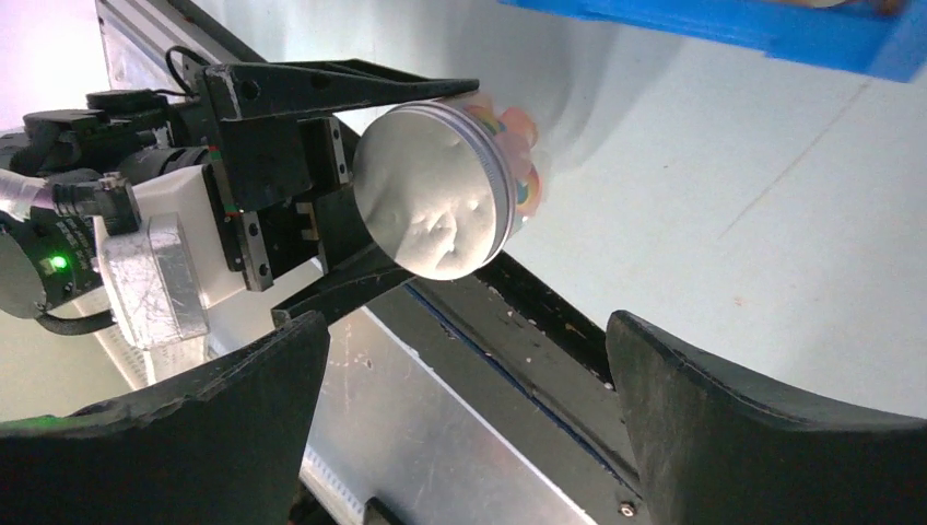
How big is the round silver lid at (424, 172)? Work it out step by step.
Physical size ≈ 7.8 cm
Endpoints: (393, 110), (474, 271)
Apparent size = sqrt((474 - 393)^2 + (271 - 110)^2) = 180 px
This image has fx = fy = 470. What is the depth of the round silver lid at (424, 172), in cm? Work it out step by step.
Distance from the camera = focal length * physical size / apparent size = 470 * 7.8 / 180 = 20.4 cm
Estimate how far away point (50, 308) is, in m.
0.198
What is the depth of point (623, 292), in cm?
28.4
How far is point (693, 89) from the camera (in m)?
0.222
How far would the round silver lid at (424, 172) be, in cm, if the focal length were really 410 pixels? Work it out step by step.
Distance from the camera = focal length * physical size / apparent size = 410 * 7.8 / 180 = 17.8 cm
